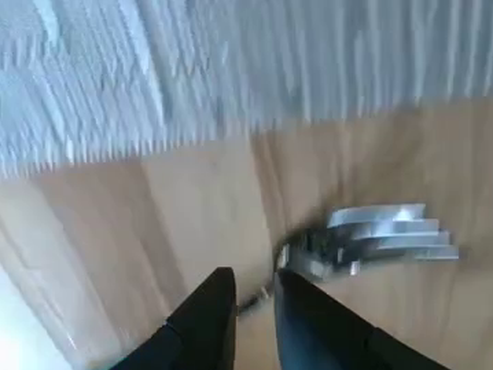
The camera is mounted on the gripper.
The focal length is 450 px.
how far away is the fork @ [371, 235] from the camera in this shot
The fork @ [371, 235] sits about 156 millimetres away.
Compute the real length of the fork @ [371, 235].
56 millimetres, roughly.
